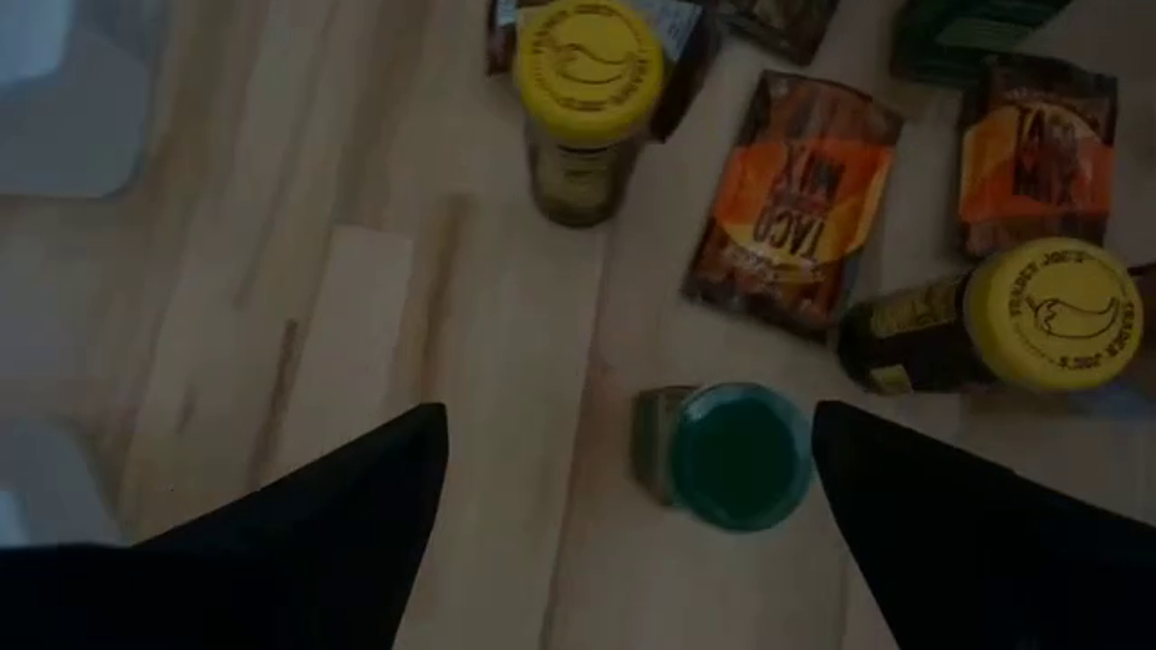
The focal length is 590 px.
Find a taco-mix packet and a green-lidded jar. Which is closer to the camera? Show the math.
Taco-mix packet: at (795, 201), depth ≈ 28.6 cm
Green-lidded jar: at (739, 457), depth ≈ 18.0 cm
Depths: 18.0 < 28.6
Closer to the camera: green-lidded jar
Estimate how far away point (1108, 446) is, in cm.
28.7
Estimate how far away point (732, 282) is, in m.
0.29
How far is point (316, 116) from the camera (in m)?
0.30
